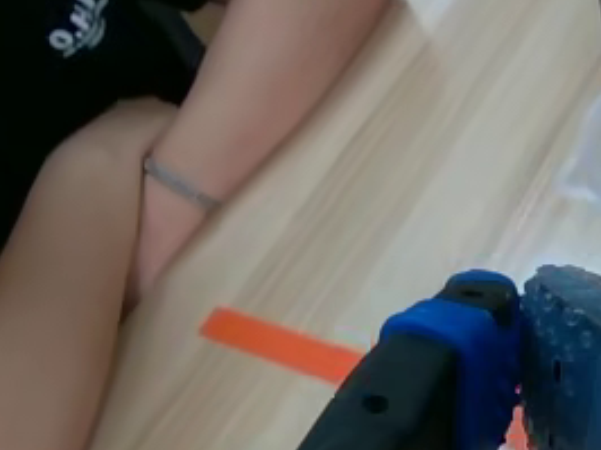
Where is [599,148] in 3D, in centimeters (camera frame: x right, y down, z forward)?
(11.5, -3.0, 33.1)

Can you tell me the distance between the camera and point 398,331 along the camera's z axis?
0.102m

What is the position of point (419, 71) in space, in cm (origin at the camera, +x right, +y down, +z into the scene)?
(7.6, -9.7, 56.5)

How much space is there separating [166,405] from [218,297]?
7.0 cm

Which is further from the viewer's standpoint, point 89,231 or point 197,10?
point 197,10

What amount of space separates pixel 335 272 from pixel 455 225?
0.070 meters

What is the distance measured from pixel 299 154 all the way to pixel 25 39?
7.29 inches

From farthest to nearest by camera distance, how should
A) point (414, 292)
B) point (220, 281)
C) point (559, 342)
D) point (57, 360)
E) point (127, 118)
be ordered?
point (127, 118)
point (220, 281)
point (57, 360)
point (414, 292)
point (559, 342)

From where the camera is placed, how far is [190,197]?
566 mm

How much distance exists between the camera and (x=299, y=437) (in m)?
0.418

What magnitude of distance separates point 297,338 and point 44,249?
15.1cm

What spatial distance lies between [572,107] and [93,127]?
30.8 centimetres

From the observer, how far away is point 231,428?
1.461 feet

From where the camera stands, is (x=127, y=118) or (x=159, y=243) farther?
(x=127, y=118)

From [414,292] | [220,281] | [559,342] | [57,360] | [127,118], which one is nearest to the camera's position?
[559,342]

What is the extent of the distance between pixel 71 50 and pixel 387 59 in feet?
0.680

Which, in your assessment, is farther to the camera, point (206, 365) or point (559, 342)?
point (206, 365)

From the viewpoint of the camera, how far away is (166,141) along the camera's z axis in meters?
0.579

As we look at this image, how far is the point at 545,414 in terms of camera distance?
106mm

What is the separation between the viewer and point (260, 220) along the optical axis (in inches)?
21.52

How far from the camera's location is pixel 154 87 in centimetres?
67.3

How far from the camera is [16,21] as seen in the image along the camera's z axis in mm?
590

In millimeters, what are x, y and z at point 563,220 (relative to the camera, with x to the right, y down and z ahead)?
(127, -2, 419)
